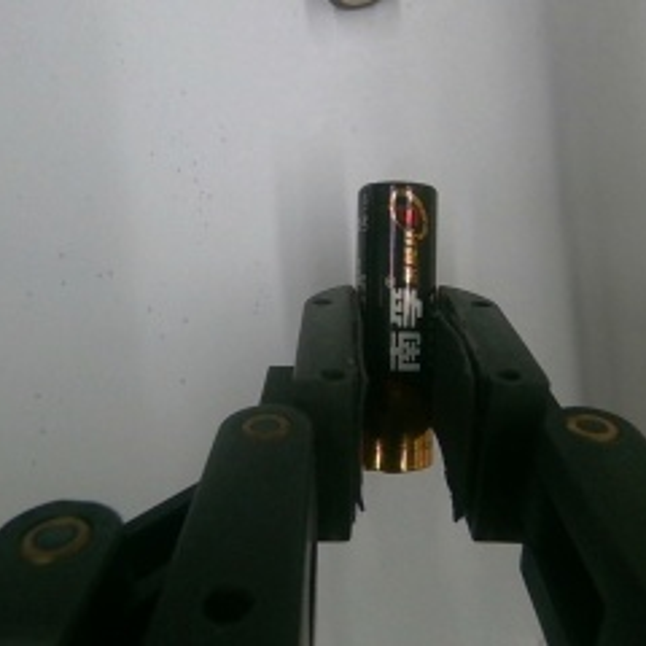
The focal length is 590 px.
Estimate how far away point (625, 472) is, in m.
0.064
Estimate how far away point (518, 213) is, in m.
0.137
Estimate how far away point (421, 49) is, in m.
0.133
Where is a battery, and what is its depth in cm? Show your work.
Pixel: (394, 203)
Endpoints: (397, 181), (397, 472)
Size in pixels = 472 - 181 = 291 px
Real size ≈ 4.6 cm
Distance = focal length * real size / size in pixels = 590 * 4.6 / 291 = 9.3 cm
